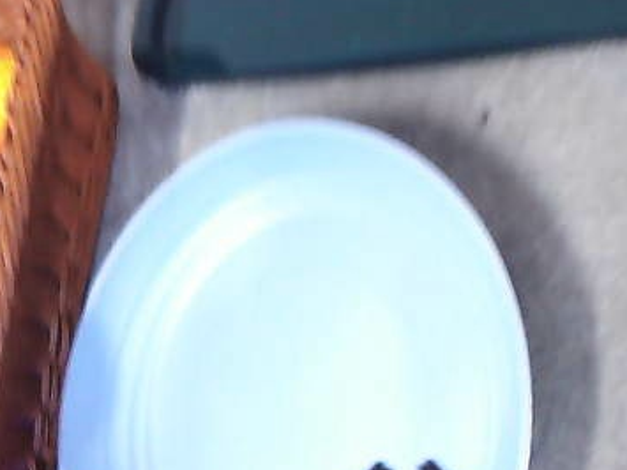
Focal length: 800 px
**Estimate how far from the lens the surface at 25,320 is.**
32.9 centimetres

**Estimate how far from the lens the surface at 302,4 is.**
31.7 centimetres

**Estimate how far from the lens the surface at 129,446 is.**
31.7 centimetres

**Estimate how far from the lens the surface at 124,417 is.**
32.0 centimetres

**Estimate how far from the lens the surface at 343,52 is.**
29.6 centimetres

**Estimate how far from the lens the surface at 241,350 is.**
30.4 centimetres

